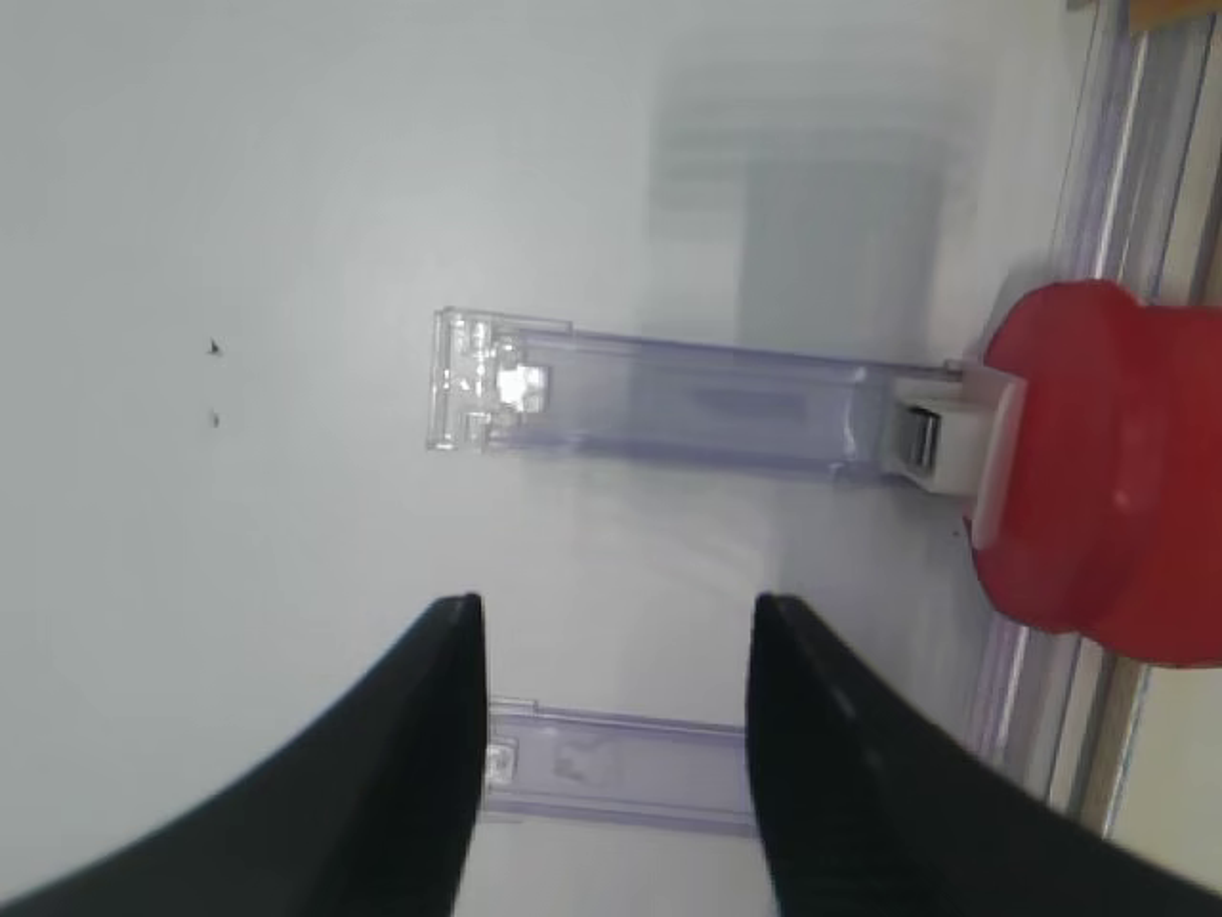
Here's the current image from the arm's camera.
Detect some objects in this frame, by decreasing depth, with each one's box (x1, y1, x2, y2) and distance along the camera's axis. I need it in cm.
- clear plastic rail: [483, 699, 756, 837], 28.5 cm
- clear plastic rail: [428, 309, 953, 480], 26.2 cm
- white plastic clip: [884, 363, 1025, 548], 22.2 cm
- red plastic object: [976, 281, 1222, 665], 18.8 cm

